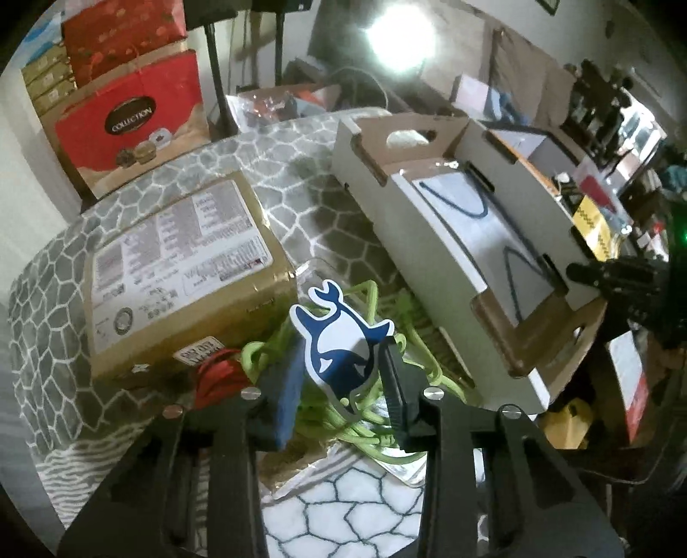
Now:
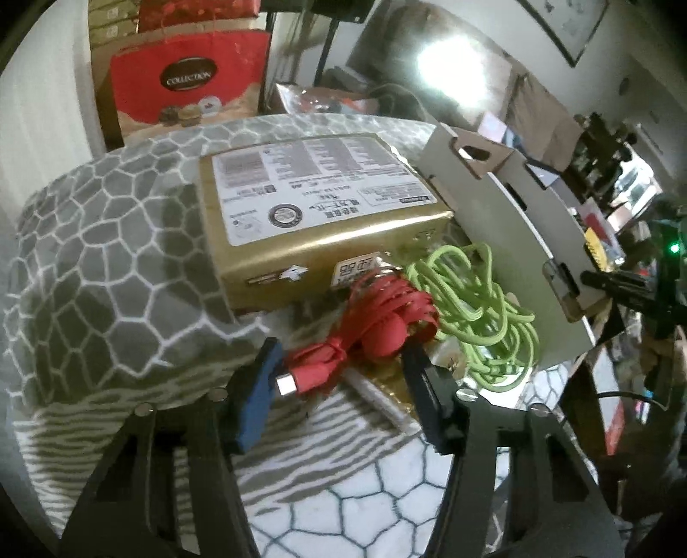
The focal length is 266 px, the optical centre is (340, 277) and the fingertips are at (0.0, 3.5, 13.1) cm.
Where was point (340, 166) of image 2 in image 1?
[180, 241]
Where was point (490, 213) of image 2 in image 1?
[403, 226]
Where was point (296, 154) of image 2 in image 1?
[147, 237]
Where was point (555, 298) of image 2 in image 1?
[492, 343]
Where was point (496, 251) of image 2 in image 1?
[419, 274]
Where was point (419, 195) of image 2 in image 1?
[248, 260]
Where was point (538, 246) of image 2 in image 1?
[460, 272]
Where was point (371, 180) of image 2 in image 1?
[203, 252]
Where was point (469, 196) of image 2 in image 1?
[380, 206]
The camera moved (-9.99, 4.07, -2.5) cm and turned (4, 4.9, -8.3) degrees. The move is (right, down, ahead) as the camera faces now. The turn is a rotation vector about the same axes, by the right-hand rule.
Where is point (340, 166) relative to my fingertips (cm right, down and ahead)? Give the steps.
Match in image 1: (180, 241)
Lens distortion: too large to triangulate
Depth ~ 14.9 cm
Right of the camera ~ 0.0 cm
Down from the camera ~ -6.6 cm
Offset = (right, down, depth) - fingertips = (0.0, -6.6, 14.9) - (0.0, 3.5, 13.1) = (0.0, -10.1, 1.8) cm
Would closing now pinch that exact spot? no
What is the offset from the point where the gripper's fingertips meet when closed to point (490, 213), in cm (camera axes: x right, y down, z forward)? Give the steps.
Match in image 1: (403, 226)
Lens distortion: too large to triangulate
Depth ~ 20.1 cm
Right of the camera ~ 13.0 cm
Down from the camera ~ -5.6 cm
Offset = (right, down, depth) - fingertips = (13.0, -5.6, 20.1) - (0.0, 3.5, 13.1) = (13.0, -9.1, 7.0) cm
Would closing now pinch that exact spot? no
